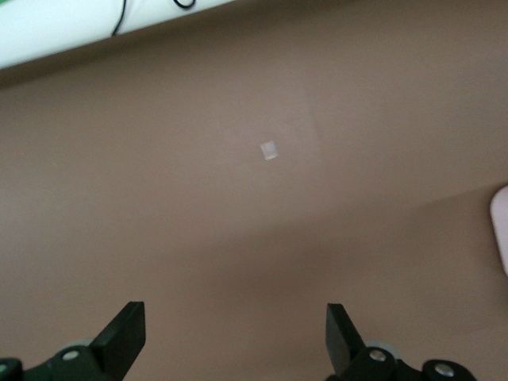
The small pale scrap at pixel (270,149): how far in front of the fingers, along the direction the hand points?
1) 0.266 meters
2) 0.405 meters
2
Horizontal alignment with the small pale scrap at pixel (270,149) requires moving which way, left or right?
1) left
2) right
2
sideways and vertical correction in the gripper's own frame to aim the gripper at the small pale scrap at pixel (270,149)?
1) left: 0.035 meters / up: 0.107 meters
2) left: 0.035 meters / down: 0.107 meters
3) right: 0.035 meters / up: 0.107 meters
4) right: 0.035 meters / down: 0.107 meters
3
